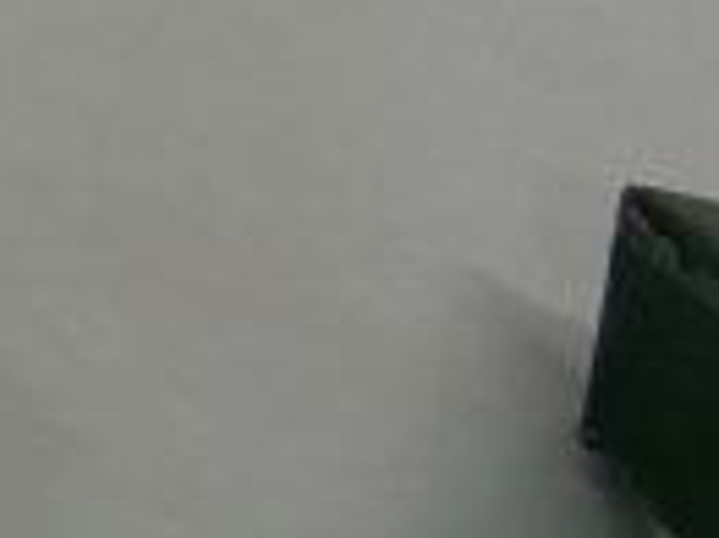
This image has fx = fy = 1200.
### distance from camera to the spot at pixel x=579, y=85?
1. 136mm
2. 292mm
1

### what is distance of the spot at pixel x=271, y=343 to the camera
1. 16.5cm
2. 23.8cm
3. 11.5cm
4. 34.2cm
3

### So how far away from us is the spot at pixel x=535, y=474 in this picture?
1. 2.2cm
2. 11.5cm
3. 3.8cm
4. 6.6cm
2

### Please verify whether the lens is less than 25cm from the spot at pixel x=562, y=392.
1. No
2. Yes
2

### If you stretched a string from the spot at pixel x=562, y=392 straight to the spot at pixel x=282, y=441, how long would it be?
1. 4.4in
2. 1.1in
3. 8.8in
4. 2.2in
2

